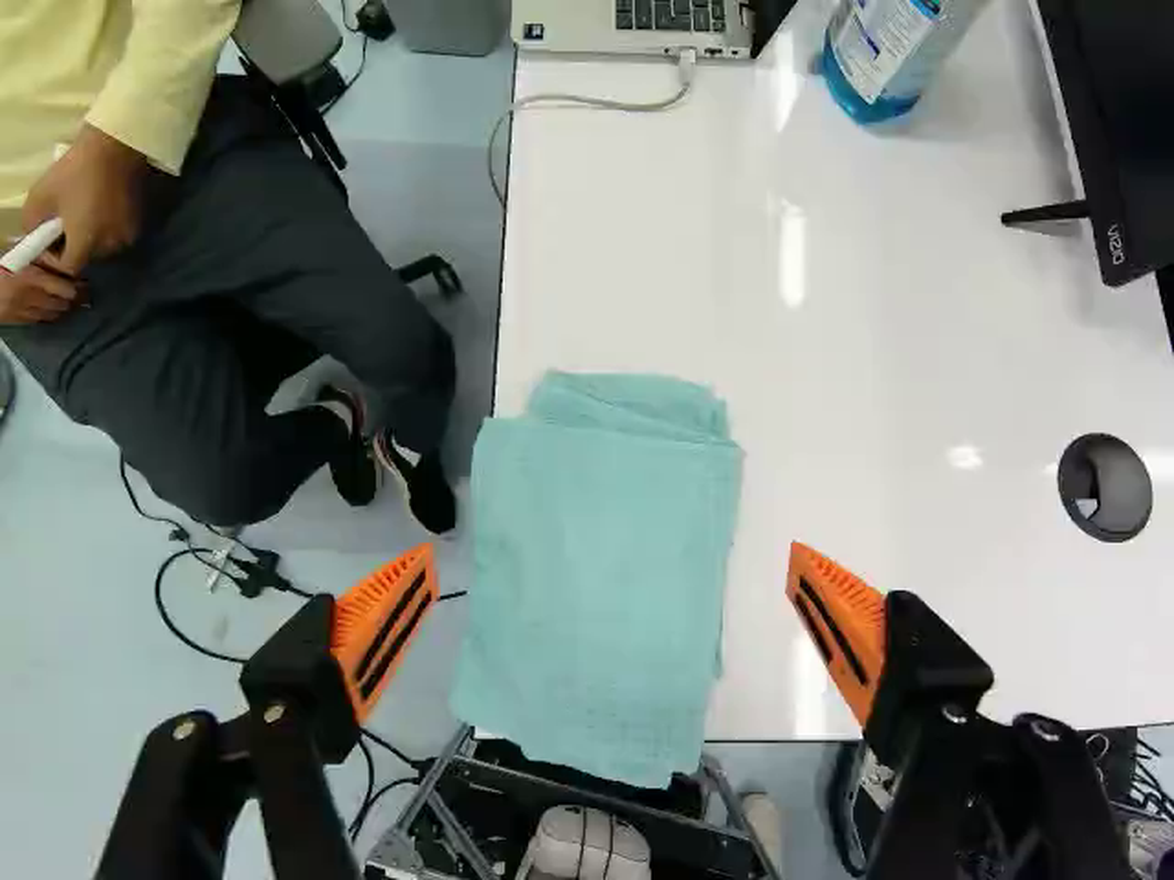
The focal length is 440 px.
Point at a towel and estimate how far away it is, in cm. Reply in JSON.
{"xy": [597, 569], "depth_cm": 31.3}
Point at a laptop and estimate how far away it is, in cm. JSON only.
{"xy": [622, 24], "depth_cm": 39.5}
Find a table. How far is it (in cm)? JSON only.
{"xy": [881, 385], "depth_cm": 35.9}
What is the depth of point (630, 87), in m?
0.399
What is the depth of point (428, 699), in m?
1.023
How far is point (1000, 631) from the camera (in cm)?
32.9
